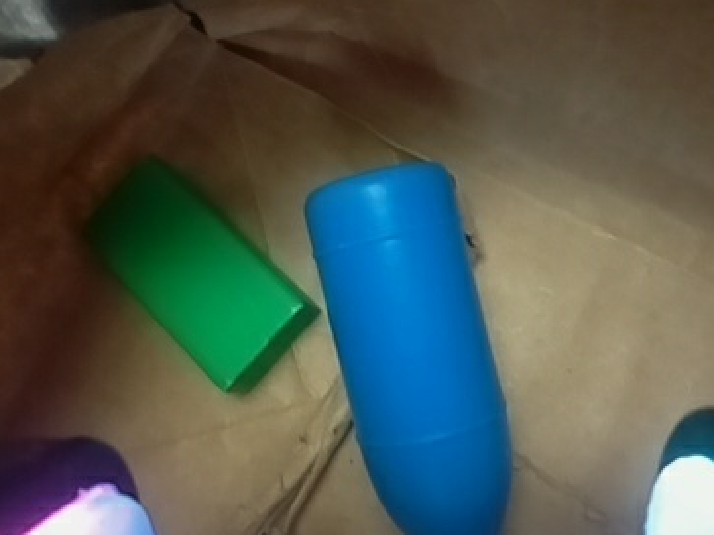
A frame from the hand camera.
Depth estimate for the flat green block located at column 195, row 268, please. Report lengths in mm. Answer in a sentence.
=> Relative to the camera, the flat green block located at column 195, row 268 sits at a depth of 164 millimeters.
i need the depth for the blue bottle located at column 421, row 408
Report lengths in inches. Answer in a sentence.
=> Seen from the camera, the blue bottle located at column 421, row 408 lies at a depth of 5.1 inches.
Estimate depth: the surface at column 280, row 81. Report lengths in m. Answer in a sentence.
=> The surface at column 280, row 81 lies at roughly 0.181 meters from the camera.
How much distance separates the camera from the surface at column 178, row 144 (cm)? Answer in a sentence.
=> The surface at column 178, row 144 sits 18.3 centimeters from the camera.
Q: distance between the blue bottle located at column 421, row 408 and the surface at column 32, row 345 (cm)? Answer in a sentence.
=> The blue bottle located at column 421, row 408 and the surface at column 32, row 345 sit about 11.4 centimeters from each other.
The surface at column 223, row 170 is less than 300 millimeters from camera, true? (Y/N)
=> Y
